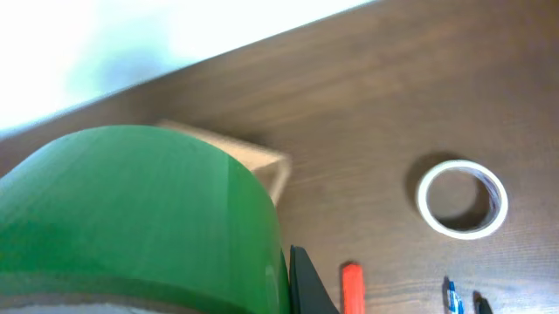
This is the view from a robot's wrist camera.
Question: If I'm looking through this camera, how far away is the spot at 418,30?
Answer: 402 mm

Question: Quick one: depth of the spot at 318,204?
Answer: 402 mm

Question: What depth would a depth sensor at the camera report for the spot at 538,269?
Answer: 324 mm

